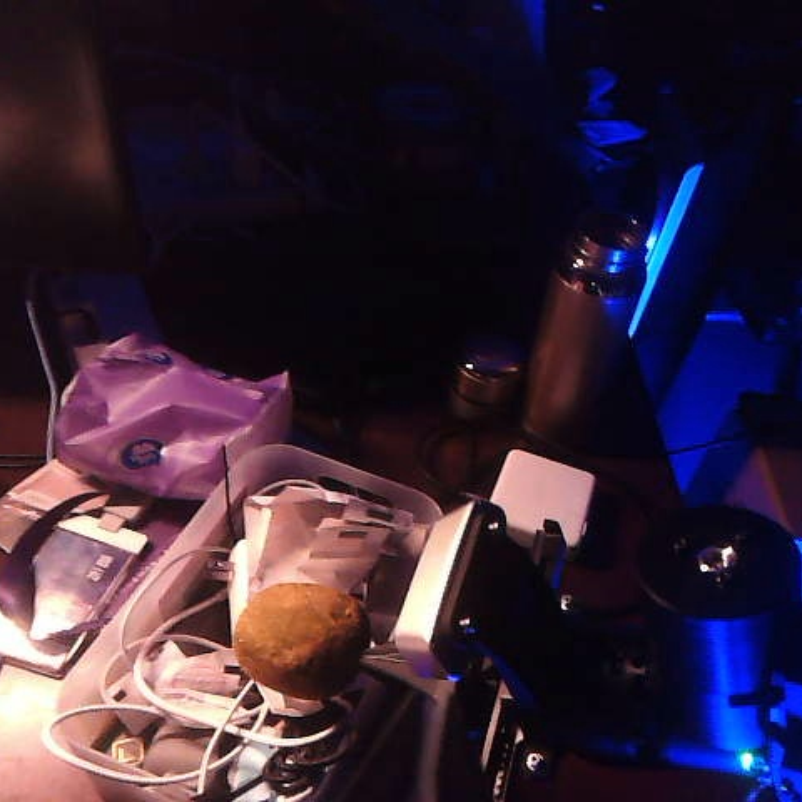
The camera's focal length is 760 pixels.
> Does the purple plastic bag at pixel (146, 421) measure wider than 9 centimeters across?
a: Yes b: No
a: Yes
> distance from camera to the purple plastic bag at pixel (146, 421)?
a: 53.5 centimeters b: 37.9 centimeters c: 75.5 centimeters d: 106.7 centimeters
a: 53.5 centimeters
